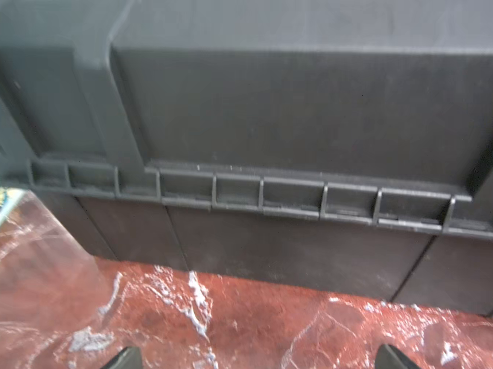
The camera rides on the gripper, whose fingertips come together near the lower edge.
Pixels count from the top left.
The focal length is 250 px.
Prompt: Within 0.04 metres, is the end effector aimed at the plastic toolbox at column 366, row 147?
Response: No.

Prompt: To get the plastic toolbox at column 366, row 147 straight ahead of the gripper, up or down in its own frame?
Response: up

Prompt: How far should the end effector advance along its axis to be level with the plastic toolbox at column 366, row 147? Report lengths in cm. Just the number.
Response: 5.1

